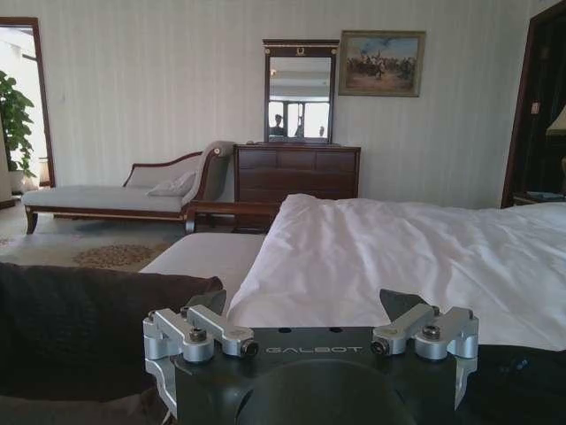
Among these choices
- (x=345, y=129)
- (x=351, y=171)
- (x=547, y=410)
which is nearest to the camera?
(x=547, y=410)

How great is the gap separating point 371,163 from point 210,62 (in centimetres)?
186.6

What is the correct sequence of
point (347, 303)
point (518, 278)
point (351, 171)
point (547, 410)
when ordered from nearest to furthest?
point (547, 410) < point (347, 303) < point (518, 278) < point (351, 171)

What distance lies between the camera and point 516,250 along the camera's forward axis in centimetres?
94.9

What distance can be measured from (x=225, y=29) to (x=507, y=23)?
2625mm

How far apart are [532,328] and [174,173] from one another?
327.1cm

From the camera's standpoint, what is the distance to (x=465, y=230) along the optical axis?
1.166 meters

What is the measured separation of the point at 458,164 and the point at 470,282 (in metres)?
3.154

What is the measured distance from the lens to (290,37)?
3300mm

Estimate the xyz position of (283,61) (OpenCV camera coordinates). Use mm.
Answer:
(-3, -1491, 3314)

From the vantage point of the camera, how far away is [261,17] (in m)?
3.274

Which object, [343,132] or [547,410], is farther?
[343,132]

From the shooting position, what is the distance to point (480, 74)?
329.6 centimetres

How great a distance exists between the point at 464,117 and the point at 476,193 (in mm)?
769

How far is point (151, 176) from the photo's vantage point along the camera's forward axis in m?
3.448

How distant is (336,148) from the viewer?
9.986ft

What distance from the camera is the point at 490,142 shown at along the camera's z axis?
3414 mm

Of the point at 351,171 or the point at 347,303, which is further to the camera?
the point at 351,171

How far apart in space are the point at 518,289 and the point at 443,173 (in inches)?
121.46

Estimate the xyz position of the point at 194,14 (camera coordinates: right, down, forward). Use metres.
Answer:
(-0.853, -1.934, 3.292)

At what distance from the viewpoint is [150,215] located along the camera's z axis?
294.6 centimetres

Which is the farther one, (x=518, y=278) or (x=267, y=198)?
(x=267, y=198)

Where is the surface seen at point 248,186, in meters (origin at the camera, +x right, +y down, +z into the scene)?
(-0.321, -0.283, 3.140)
